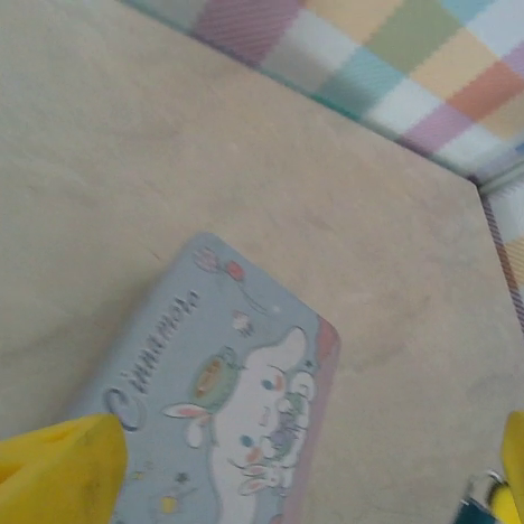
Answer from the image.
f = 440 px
Checking alignment with the pale blue cartoon-printed tin box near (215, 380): does the arm go left or right? Tell me briefly.
Left, I think.

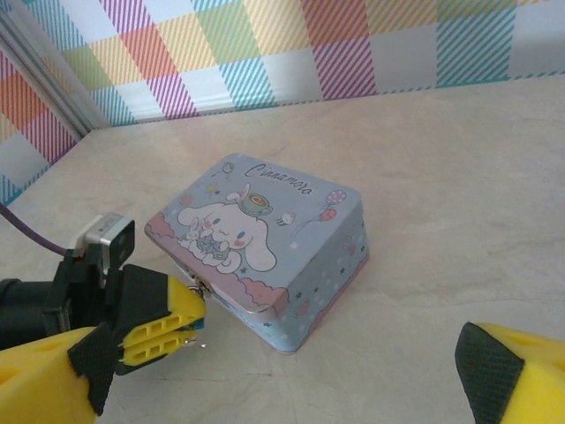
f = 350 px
Checking alignment with the box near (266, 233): does the arm go left or right? Tell me briefly.
Left, I think.

